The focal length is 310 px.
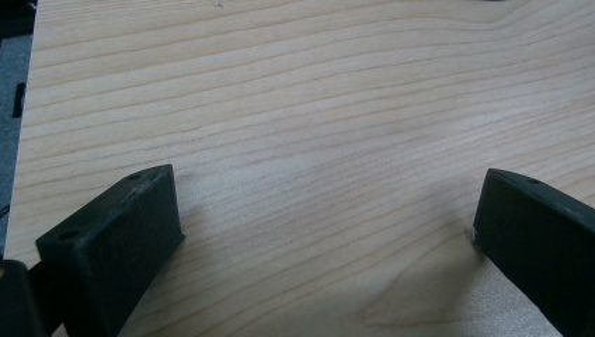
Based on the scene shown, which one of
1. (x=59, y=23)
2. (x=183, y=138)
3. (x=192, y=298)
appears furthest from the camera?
(x=59, y=23)

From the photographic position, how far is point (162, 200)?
75mm

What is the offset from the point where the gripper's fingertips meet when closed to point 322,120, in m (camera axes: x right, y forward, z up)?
(0.000, 0.001, 0.026)

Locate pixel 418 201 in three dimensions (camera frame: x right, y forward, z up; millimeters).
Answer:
(41, 102, -11)

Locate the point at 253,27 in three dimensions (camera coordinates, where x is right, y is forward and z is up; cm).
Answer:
(-2.0, 13.4, 6.3)

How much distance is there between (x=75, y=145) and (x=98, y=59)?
0.133 ft

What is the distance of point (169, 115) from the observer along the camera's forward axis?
115mm

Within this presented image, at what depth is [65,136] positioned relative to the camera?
0.111 metres

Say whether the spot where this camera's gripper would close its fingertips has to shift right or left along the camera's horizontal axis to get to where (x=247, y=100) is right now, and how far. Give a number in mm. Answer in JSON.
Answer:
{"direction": "left", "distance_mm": 29}

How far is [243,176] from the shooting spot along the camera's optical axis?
0.105 metres

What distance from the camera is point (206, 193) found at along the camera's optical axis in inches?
4.03

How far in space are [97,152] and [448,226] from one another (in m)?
0.123

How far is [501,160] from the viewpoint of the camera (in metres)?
0.108

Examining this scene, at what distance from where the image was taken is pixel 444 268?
9.3 cm

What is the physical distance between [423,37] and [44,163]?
0.157 metres

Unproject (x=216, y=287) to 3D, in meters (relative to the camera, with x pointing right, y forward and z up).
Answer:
(-0.024, 0.090, -0.035)

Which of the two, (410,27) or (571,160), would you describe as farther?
(410,27)

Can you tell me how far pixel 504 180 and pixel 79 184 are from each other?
0.129 meters

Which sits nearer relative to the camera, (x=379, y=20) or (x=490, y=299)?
(x=490, y=299)

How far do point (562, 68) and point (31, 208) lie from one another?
0.207 m

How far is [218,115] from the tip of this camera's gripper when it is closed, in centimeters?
4.8

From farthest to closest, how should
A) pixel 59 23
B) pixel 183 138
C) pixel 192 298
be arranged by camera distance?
pixel 59 23, pixel 183 138, pixel 192 298

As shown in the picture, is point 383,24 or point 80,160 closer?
point 80,160

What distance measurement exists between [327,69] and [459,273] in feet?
0.288

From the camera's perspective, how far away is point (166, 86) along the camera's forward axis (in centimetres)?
12.1

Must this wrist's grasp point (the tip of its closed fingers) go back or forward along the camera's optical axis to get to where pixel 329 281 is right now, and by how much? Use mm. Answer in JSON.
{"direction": "back", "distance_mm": 22}

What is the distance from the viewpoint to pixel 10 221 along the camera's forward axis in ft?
0.320
